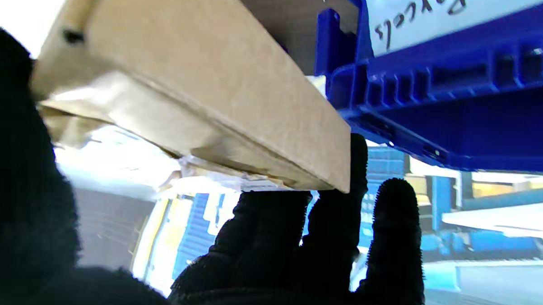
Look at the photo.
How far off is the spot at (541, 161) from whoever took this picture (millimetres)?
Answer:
290
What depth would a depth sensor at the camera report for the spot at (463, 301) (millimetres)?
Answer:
334
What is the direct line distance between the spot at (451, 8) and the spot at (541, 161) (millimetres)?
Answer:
252
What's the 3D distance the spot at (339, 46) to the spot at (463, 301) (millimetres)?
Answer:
369
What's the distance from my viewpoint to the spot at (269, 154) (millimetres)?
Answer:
72
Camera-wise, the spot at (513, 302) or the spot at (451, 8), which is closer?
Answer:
spot at (451, 8)
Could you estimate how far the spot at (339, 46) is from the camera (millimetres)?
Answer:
231
